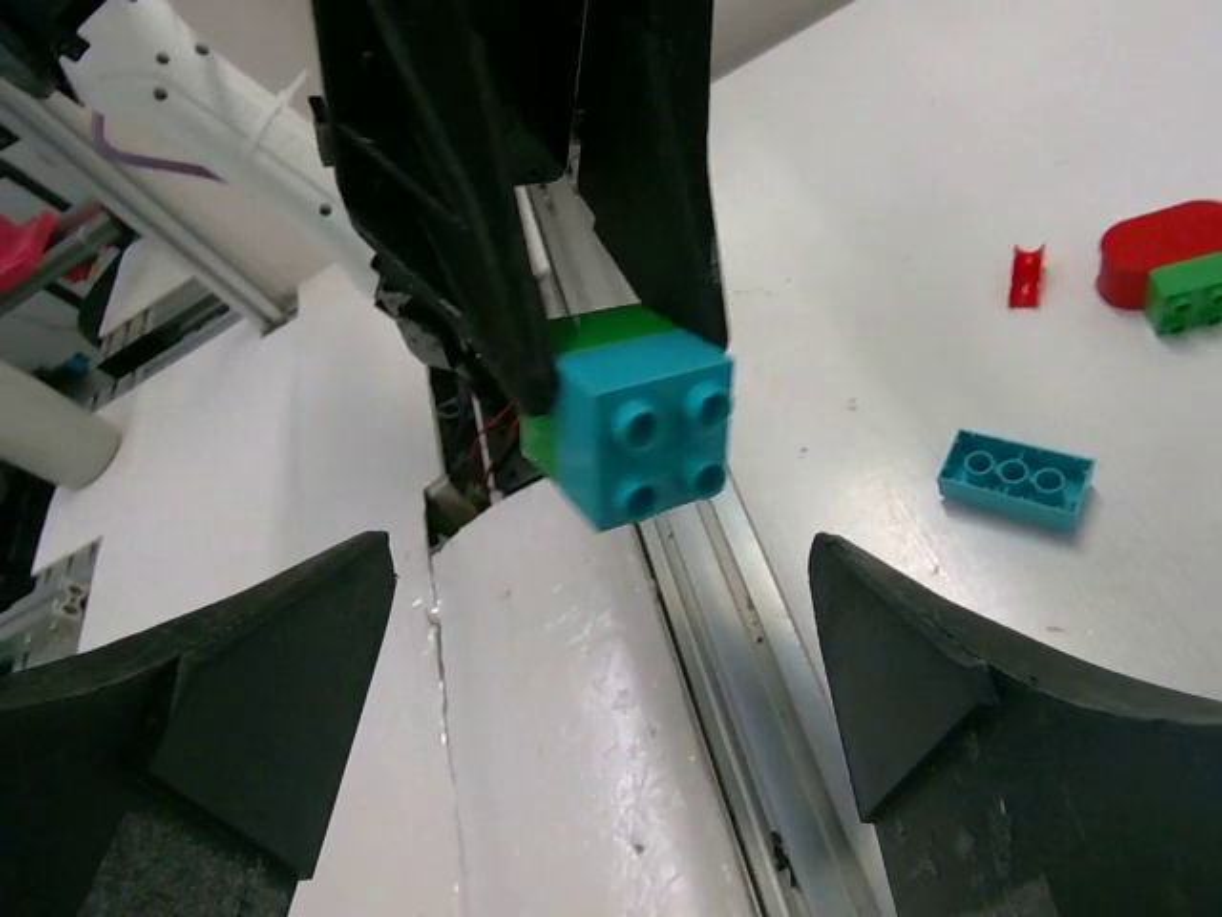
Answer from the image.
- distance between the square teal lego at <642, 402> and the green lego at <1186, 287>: 14.1 inches
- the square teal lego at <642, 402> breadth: 1.3 inches
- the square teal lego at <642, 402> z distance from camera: 5.4 inches
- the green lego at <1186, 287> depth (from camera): 14.3 inches
